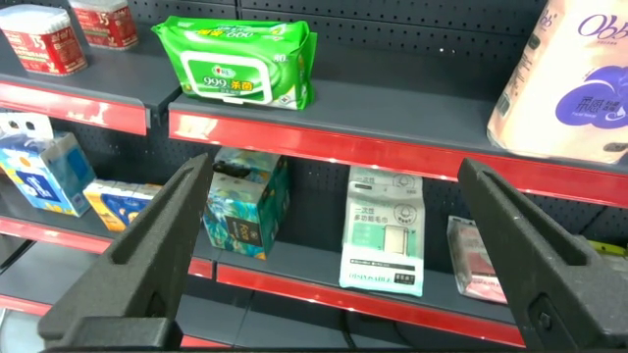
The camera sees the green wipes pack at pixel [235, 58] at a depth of 37.7 centimetres.
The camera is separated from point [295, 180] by 83.8 centimetres.
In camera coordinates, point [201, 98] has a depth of 44.2 centimetres.
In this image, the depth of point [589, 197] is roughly 39.2 centimetres.
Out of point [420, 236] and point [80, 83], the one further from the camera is point [420, 236].
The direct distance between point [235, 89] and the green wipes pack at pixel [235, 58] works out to 4.4 centimetres.
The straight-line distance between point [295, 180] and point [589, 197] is 58.8 centimetres.
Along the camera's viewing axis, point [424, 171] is 40.4 centimetres out.
